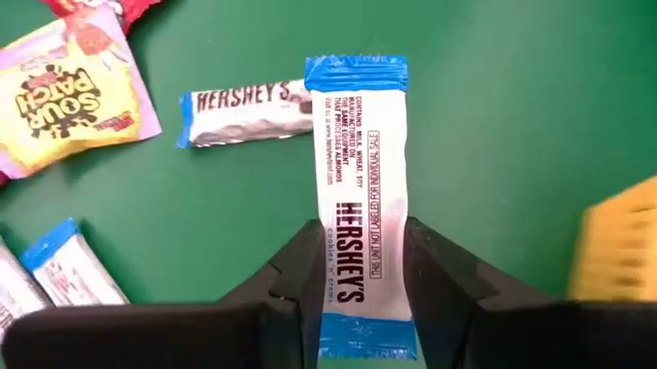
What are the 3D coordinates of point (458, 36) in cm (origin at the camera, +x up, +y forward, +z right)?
(8.1, 18.2, 7.1)

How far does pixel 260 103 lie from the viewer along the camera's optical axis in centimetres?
17.0

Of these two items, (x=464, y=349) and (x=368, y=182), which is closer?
(x=464, y=349)

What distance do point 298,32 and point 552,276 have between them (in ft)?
0.601

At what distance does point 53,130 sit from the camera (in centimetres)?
17.2

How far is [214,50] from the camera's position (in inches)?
7.58

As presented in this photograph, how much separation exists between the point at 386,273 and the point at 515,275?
0.092m

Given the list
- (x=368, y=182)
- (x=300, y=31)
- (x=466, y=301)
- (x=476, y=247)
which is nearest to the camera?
(x=466, y=301)

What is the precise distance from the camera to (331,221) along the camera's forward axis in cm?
10.4

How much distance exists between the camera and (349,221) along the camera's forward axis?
10.4 centimetres

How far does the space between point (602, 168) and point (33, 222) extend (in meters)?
0.302

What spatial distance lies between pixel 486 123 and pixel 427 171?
0.131ft

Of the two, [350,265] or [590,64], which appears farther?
[590,64]

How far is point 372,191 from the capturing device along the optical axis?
0.103 meters

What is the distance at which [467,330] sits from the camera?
0.063 m

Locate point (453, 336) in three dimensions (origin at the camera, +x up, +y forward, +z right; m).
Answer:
(-0.031, 0.069, 0.026)

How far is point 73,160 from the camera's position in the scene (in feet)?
0.619

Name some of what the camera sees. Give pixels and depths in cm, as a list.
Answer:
- yellow Sour Patch packet (67,86): 17.7 cm
